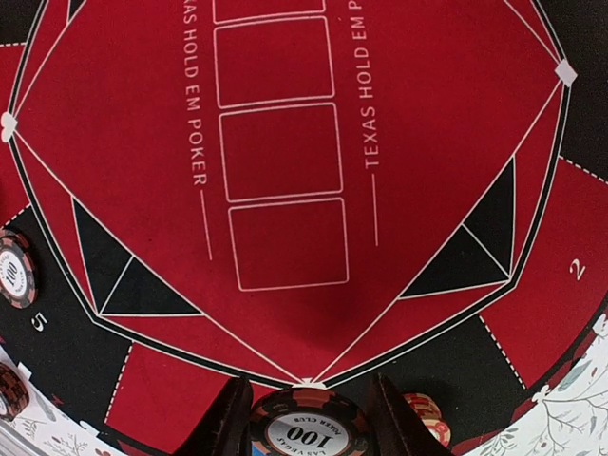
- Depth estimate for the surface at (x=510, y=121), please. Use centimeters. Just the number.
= 11.9
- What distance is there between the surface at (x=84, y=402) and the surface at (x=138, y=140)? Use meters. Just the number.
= 0.160
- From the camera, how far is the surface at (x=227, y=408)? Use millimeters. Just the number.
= 71
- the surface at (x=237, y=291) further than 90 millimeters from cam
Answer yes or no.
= Yes.
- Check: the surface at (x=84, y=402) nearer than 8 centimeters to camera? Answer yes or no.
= No.
